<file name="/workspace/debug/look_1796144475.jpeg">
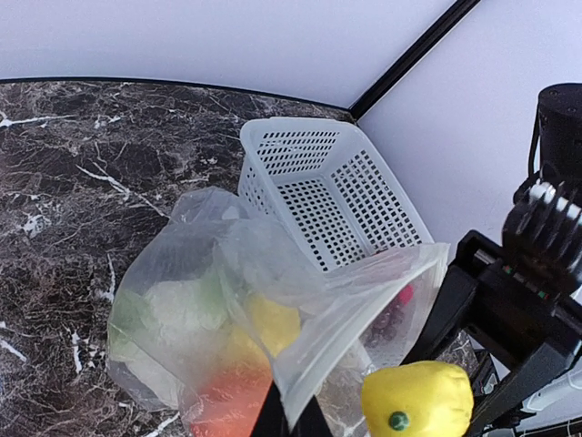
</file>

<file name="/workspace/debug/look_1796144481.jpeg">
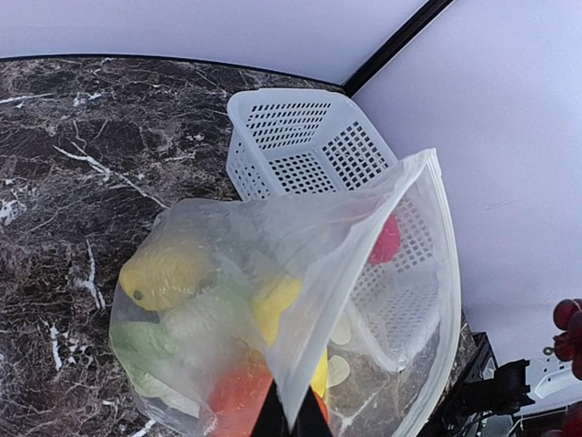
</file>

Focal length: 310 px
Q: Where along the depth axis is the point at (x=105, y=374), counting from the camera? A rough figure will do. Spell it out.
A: two hundred twenty-three millimetres
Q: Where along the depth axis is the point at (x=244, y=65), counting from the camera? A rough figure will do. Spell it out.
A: five hundred seventy-three millimetres
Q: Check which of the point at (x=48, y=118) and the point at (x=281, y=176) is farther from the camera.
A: the point at (x=281, y=176)
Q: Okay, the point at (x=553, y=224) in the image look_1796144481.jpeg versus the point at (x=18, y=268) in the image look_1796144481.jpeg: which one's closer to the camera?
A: the point at (x=18, y=268) in the image look_1796144481.jpeg
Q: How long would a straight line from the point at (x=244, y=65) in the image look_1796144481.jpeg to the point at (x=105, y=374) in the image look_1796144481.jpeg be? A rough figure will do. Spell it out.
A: five hundred seventy-three millimetres
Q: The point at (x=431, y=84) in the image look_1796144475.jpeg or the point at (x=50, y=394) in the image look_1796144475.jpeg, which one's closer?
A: the point at (x=50, y=394) in the image look_1796144475.jpeg
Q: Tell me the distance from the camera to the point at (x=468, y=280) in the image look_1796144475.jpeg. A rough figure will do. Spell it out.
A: one hundred forty-five millimetres
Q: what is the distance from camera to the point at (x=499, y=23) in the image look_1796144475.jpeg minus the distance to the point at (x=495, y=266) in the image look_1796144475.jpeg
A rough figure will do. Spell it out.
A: three hundred fifty-nine millimetres
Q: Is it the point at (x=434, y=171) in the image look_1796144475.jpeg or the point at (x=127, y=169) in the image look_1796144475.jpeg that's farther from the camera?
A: the point at (x=434, y=171) in the image look_1796144475.jpeg
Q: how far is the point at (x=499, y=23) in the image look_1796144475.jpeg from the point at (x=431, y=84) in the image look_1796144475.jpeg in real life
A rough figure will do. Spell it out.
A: two hundred forty-four millimetres
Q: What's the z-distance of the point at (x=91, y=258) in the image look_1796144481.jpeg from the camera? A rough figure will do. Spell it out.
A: two hundred sixty-three millimetres
